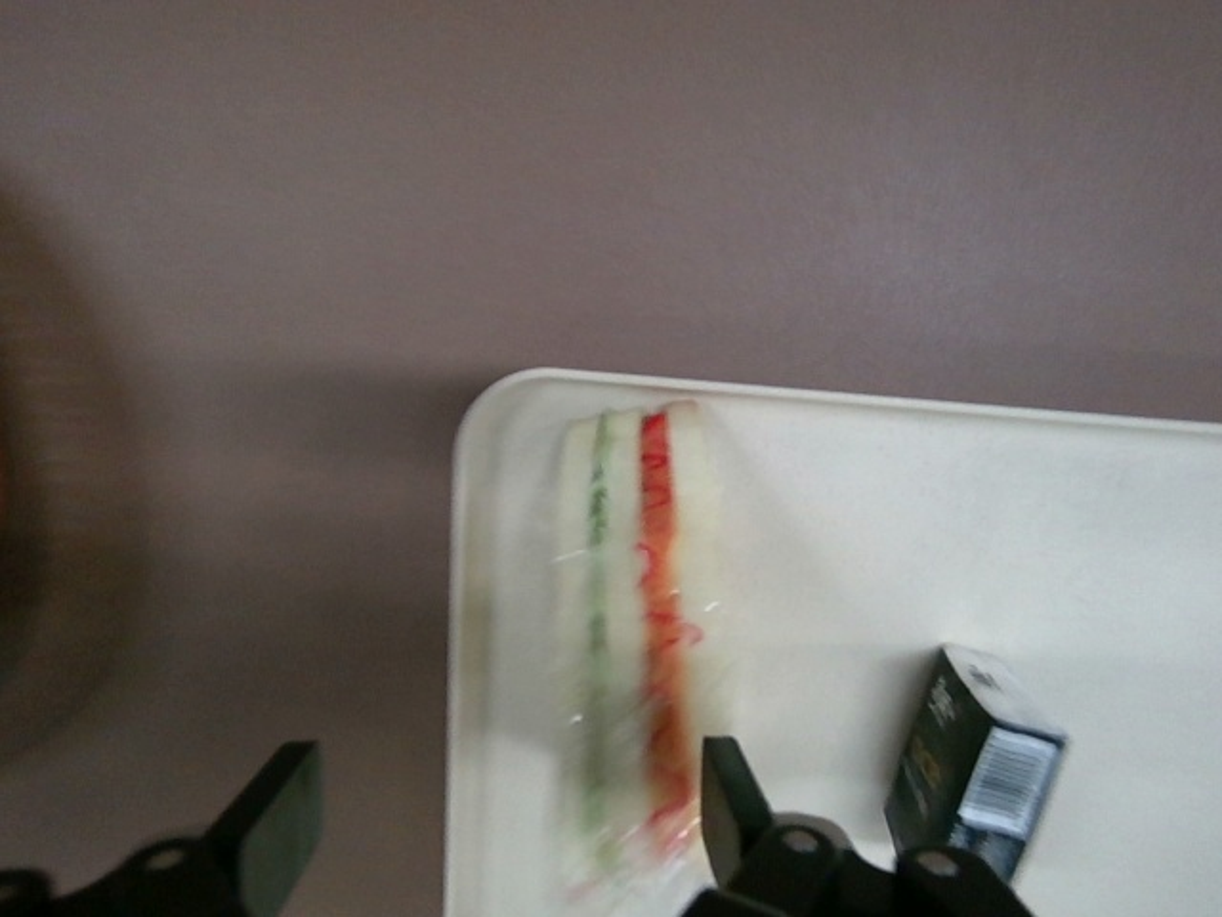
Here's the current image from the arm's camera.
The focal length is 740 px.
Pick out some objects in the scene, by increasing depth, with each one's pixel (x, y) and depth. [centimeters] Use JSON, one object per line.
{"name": "small black box", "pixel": [978, 767], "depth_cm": 21.6}
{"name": "plastic wrapped sandwich", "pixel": [642, 663], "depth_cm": 23.6}
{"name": "white tray", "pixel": [863, 535], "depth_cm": 26.8}

